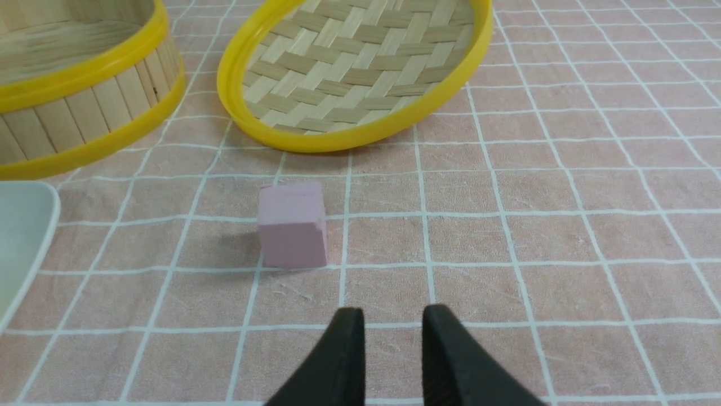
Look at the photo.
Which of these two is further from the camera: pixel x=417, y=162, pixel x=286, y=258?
pixel x=417, y=162
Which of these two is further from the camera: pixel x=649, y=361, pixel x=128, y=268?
pixel x=128, y=268
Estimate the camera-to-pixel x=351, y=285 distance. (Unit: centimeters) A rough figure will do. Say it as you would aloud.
twenty-eight centimetres
